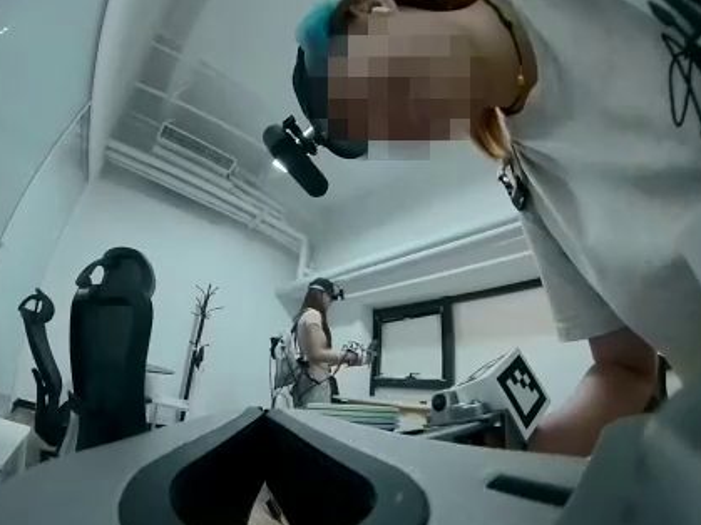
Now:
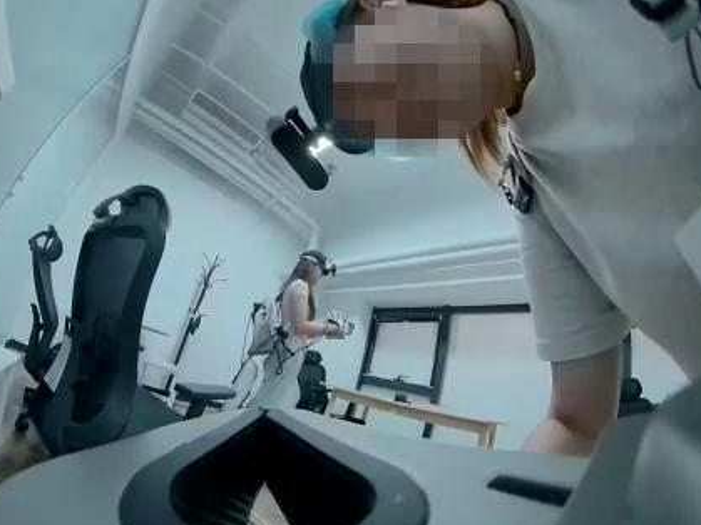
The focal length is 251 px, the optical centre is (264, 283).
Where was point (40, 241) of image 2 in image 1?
[30, 305]
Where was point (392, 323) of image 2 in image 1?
[394, 322]
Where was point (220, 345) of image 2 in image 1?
[228, 375]
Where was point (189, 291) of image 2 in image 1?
[188, 324]
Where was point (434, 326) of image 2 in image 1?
[436, 319]
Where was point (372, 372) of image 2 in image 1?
[382, 373]
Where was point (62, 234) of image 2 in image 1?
[51, 295]
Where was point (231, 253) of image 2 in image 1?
[223, 279]
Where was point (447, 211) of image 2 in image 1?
[430, 203]
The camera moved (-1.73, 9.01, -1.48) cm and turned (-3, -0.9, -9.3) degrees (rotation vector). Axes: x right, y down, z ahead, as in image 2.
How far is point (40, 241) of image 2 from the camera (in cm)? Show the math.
In image 1: (30, 305)
Lens distortion: too large to triangulate
Estimated depth: about 108.9 cm
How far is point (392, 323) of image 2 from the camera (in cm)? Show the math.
In image 1: (394, 322)
Lens distortion: too large to triangulate
Estimated depth: about 280.7 cm
